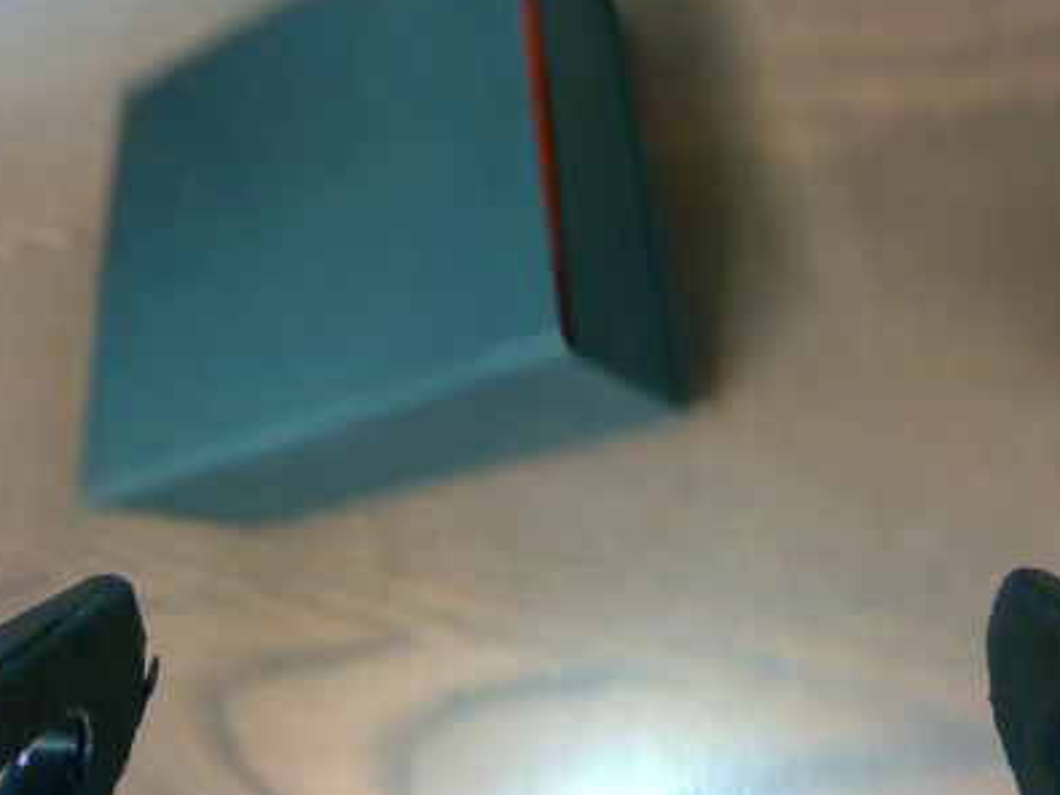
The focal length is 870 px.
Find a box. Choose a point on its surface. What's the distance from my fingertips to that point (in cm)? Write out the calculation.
Where the fingertips would meet: pixel (551, 641), depth ≈ 9.5 cm
Box: pixel (385, 302), depth ≈ 25.0 cm
Forward = object depth − fingertip depth = 25.0 − 9.5 = 15.5 cm
Right of the fingertips ≈ -4.8 cm
Down from the fingertips ≈ -4.0 cm
Total distance = √(forward² + right² + down²) = √(15.5² + (-4.8)² + (-4.0)²) = 16.7 cm
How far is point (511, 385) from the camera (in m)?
0.234
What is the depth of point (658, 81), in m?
0.338
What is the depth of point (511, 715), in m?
0.289
